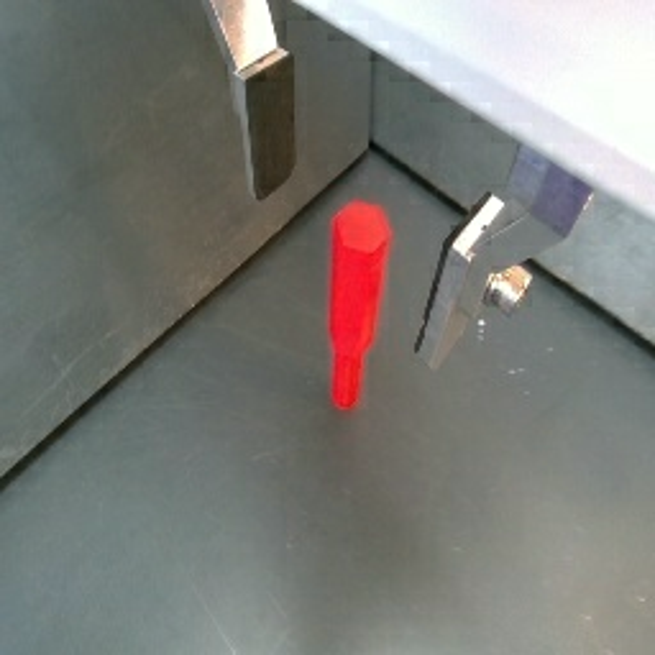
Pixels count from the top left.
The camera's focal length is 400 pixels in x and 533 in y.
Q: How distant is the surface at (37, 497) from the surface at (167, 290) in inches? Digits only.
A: 4.2
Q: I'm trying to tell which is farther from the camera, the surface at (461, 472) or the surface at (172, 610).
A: surface at (461, 472)
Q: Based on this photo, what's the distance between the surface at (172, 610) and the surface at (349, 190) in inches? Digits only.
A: 9.6
